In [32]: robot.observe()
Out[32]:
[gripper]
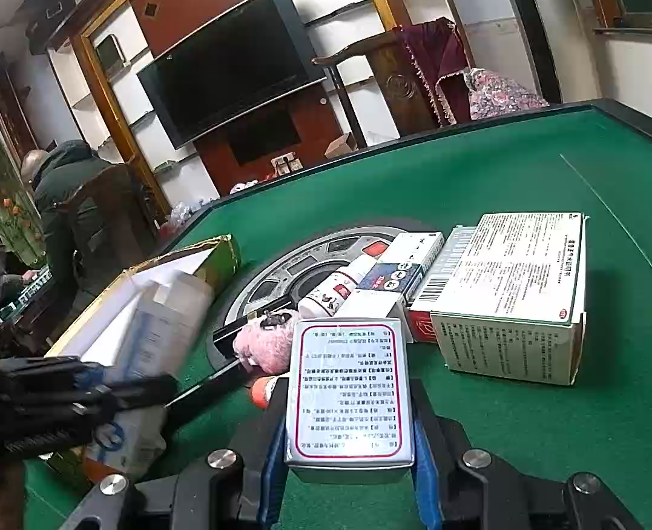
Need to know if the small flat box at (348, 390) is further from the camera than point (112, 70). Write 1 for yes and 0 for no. 0
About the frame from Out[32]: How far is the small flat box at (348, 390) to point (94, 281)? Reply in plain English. 139.0 cm or so.
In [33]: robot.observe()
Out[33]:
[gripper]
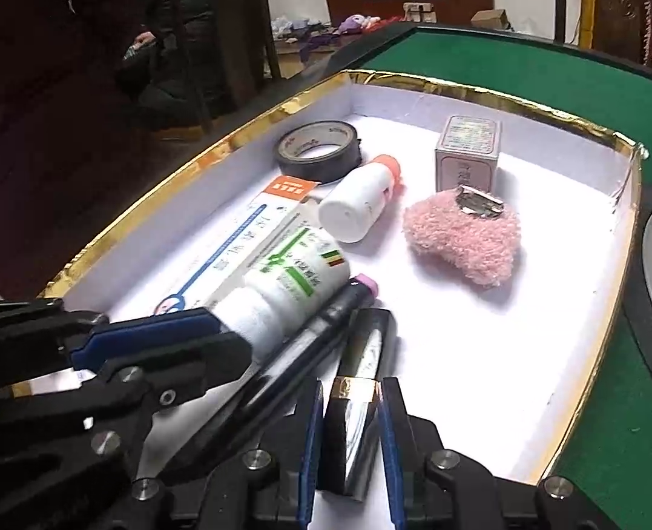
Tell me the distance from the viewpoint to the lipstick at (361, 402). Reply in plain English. Maybe 11.2 cm.
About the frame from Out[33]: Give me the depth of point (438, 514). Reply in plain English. It's roughly 5.9 cm from the lens.
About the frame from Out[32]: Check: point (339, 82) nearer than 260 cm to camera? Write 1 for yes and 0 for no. 1
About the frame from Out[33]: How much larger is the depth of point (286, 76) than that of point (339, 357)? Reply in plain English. 191.4 cm, approximately.
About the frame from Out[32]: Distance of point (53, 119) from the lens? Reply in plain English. 249.8 cm, roughly.
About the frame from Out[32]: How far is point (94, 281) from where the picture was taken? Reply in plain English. Point (94, 281) sits about 118.7 cm away.
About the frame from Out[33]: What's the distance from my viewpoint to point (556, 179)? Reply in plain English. 19.4 cm, roughly.
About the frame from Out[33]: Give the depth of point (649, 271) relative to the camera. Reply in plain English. 14.0 cm.
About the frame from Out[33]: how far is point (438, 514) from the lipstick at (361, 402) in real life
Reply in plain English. 5.4 cm
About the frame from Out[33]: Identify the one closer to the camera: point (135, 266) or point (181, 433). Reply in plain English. The closer one is point (181, 433).
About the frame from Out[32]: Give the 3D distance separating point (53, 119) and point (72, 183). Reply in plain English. Around 230.4 cm, point to point.
